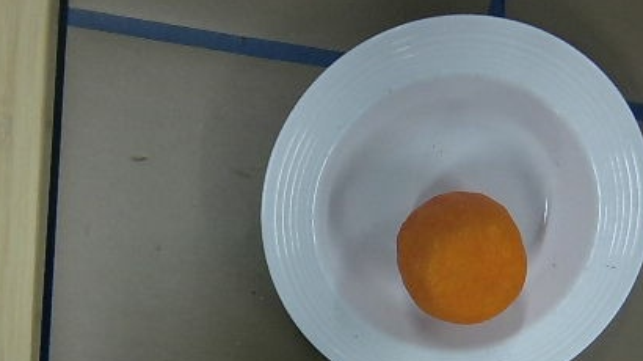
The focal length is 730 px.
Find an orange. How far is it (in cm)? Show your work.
Pixel: (461, 255)
Endpoints: (440, 195), (483, 321)
Apparent size = sqrt((483 - 440)^2 + (321 - 195)^2) = 133 px
True size: about 7.3 cm
Distance = focal length * true size / apparent size = 730 * 7.3 / 133 = 40.1 cm
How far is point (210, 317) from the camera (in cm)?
45.8
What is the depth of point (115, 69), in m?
0.41
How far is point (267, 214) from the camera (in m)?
0.41
